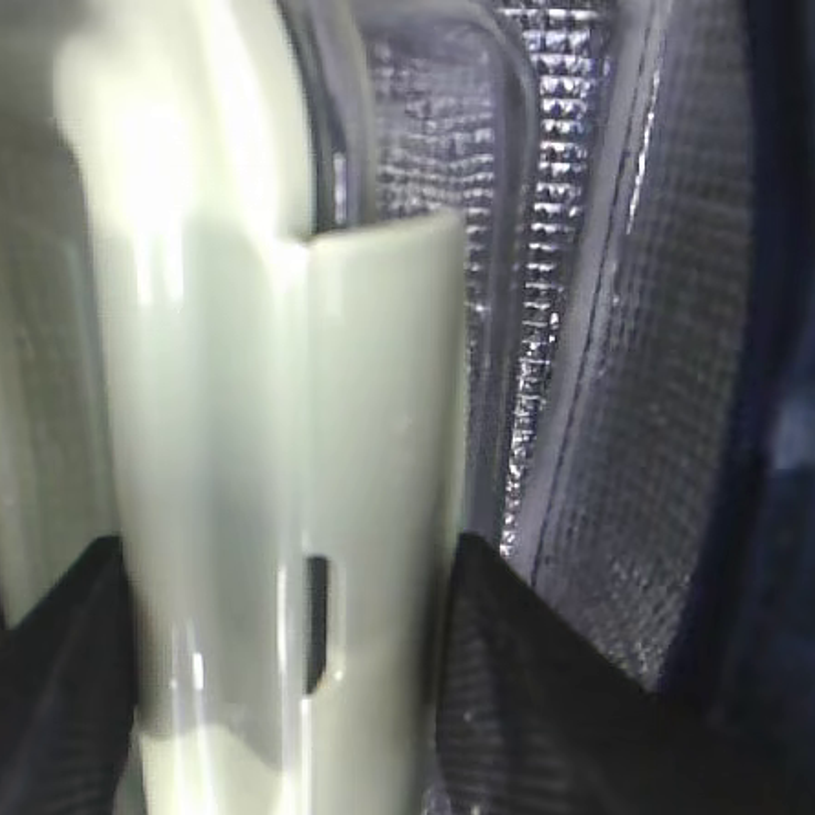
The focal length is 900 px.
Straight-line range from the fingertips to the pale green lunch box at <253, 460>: 3.4 cm.
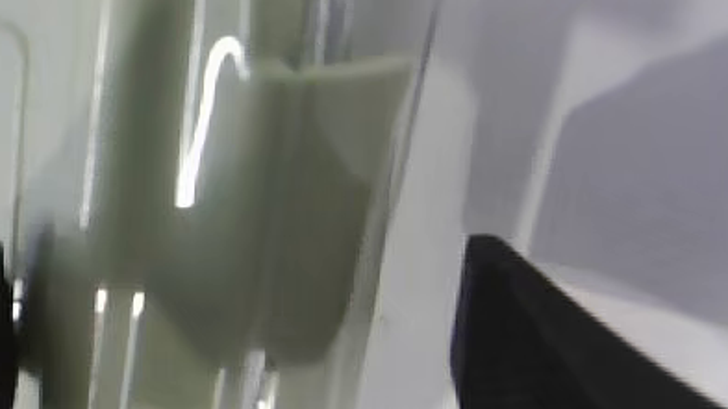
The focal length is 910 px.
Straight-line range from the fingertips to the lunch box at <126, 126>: 3.8 cm.
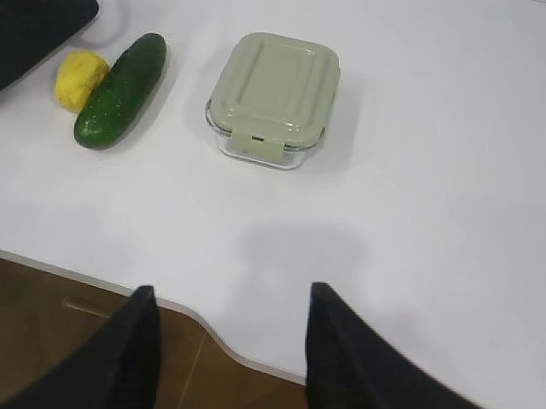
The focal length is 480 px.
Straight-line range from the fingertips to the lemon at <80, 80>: 39.7 cm.
